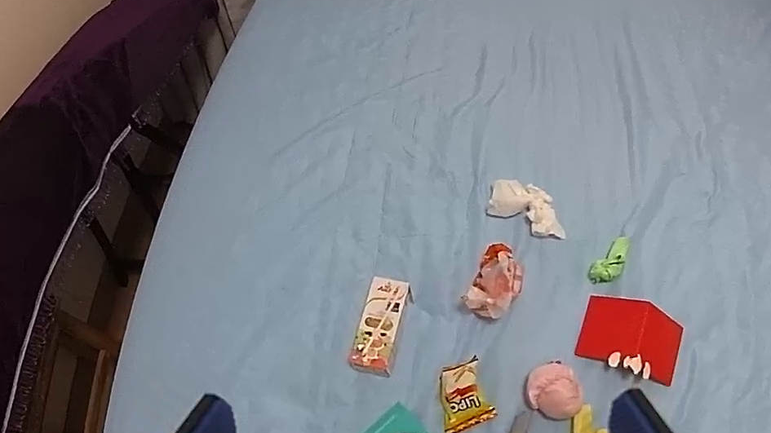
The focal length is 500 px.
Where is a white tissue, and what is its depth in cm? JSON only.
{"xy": [526, 206], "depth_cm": 68.4}
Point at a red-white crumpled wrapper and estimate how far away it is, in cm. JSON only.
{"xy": [494, 282], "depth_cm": 60.2}
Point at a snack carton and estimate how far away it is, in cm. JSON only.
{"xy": [379, 337], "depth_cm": 60.5}
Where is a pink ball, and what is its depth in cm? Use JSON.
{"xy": [553, 390], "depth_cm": 55.5}
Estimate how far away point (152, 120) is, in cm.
100.5
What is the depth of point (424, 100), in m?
0.812
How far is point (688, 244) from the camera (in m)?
0.667
